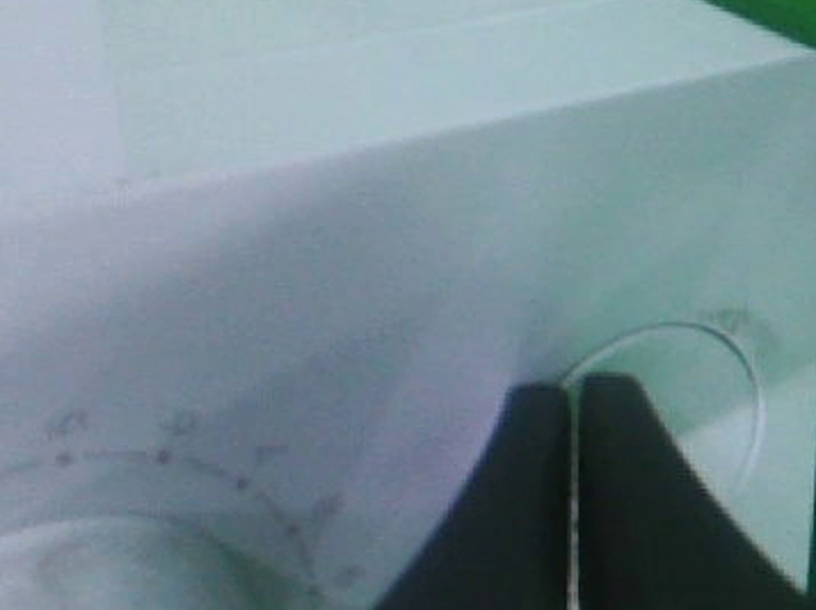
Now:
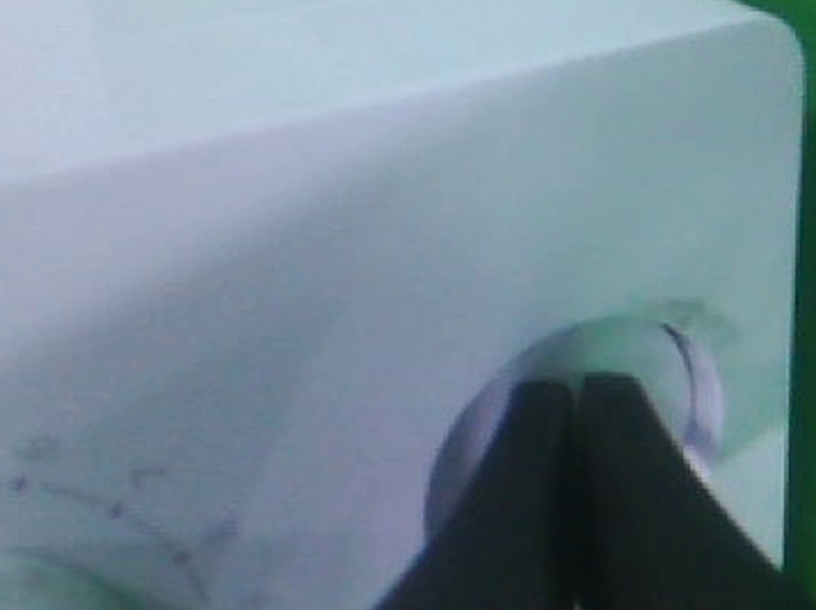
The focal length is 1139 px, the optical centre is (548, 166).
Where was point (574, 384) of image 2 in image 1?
moved
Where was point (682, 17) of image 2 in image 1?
[746, 48]
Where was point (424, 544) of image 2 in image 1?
on the gripper
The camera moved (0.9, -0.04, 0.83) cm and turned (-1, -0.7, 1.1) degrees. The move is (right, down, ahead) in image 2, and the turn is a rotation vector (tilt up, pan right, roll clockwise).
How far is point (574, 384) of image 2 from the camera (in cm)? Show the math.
Same point in image 1: it moved, so can't triangulate
Estimated depth ~ 11.1 cm
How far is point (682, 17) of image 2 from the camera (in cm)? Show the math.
Same point in image 1: (746, 48)
Lens distortion: small
Corrected for the turn = (746, 48) rotated by (1, 0.7, -1.1) degrees = (758, 24)
Disparity in x = 758 - 682 = 76 px
Pixels from centre = 758 - 548 = 210 px
Depth = (focal length * move right - pixels from centre * move ahead) / disparity = (1139 * 0.9 - 210 * 0.83) / 76 = (1025.1 - 174.3) / 76 = 850.8 / 76 = 11.2 cm
